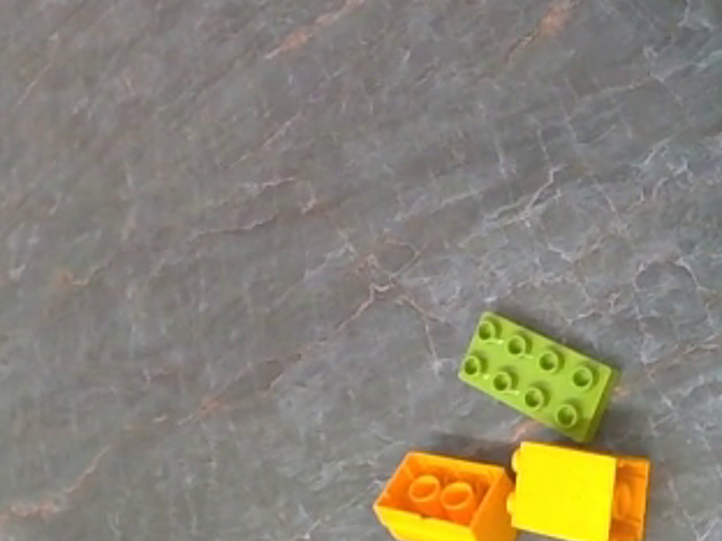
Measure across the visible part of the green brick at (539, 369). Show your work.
Real span ≈ 3.2 cm
Edge pixels: (520, 412), (553, 341)
Span in pixels = √((553 - 520)² + (412 - 341)²) = 78 px
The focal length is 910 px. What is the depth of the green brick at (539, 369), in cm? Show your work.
Depth = focal length · real span / span in pixels = 910 · 3.2 / 78 = 37.3 cm
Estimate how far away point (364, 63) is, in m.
0.476
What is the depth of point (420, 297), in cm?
42.2
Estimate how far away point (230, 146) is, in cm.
53.0
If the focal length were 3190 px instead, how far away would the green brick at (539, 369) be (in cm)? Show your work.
Depth = focal length · real span / span in pixels = 3190 · 3.2 / 78 = 130.9 cm
